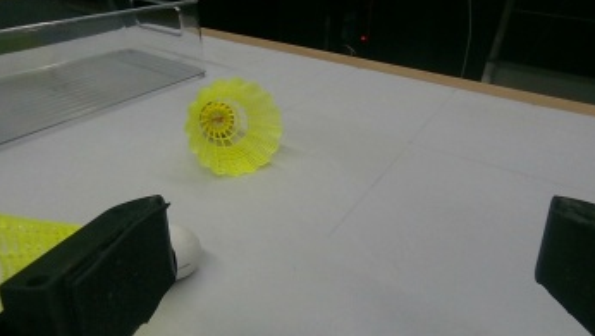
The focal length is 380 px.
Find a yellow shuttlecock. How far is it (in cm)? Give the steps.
Pixel: (233, 128)
Edge pixels: (233, 78), (233, 174)
Size in the image = 174 - 78 = 96 px
Physical size: about 6.4 cm
Depth = focal length * physical size / size in the image = 380 * 6.4 / 96 = 25.3 cm
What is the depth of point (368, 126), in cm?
32.6
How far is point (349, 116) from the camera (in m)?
0.342
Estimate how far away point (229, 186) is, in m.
0.247
